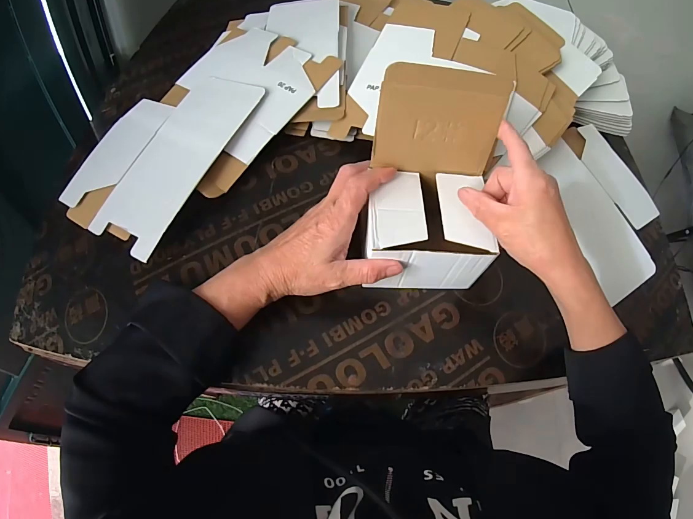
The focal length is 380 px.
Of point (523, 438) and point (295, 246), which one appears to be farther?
point (523, 438)

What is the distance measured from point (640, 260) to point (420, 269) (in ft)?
1.002

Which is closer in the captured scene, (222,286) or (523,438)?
(222,286)

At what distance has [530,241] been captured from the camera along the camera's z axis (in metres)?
0.272

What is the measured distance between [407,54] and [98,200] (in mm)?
423

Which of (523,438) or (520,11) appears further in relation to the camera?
(523,438)

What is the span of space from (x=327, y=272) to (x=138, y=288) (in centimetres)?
20.5

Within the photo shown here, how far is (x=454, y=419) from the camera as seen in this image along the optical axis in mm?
586

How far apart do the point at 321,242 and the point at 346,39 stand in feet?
1.166

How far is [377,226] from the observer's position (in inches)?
12.60

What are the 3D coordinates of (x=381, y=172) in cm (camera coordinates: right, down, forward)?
(3.0, -7.7, 32.7)

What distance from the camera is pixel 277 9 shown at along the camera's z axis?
49.9 centimetres

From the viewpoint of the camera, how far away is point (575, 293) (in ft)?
0.861

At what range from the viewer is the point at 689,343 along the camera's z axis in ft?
1.162

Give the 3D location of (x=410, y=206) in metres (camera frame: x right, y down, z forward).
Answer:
(0.057, -0.048, 0.334)

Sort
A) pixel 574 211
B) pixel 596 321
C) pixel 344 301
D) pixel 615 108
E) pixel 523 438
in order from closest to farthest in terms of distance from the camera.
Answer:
pixel 596 321, pixel 344 301, pixel 574 211, pixel 615 108, pixel 523 438

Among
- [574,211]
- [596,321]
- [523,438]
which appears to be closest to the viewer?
[596,321]

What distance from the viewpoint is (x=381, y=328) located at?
362mm

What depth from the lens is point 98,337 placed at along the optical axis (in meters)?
0.325

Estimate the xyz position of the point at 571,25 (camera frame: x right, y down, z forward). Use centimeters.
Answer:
(33.1, -36.1, 41.9)

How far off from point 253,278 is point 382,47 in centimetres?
34.8

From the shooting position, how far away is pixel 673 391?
1.031 metres

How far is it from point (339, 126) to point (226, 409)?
0.885 m
